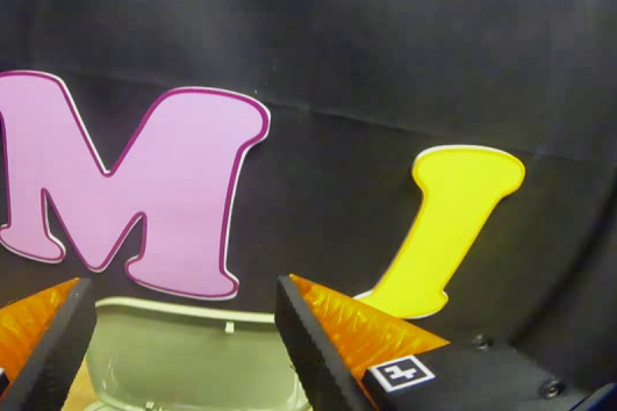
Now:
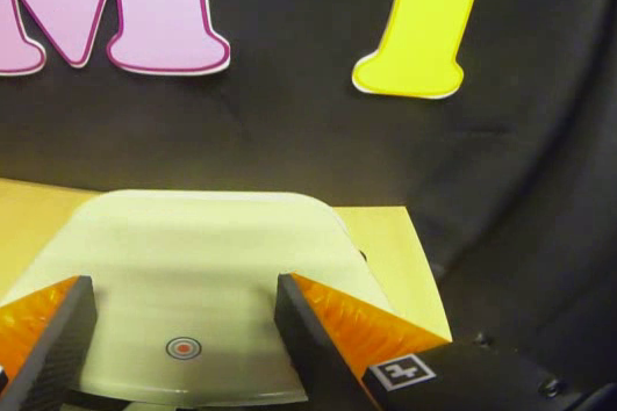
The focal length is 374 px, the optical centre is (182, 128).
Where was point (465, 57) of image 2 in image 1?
[454, 284]
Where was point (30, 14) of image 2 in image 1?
[57, 217]
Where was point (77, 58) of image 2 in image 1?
[95, 265]
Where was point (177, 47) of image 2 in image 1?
[191, 278]
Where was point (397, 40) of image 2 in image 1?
[394, 281]
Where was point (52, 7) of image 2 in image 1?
[79, 219]
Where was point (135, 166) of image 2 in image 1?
hidden
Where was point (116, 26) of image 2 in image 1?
[138, 250]
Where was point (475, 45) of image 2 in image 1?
[468, 277]
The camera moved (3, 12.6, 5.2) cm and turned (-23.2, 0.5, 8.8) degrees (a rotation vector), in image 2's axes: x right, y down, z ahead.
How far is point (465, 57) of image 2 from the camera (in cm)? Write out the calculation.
In image 1: (454, 284)
Lens distortion: too large to triangulate
Depth by eye ≈ 35.9 cm
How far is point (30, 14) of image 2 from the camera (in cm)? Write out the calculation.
In image 1: (57, 217)
Lens distortion: too large to triangulate
Depth by eye ≈ 42.4 cm
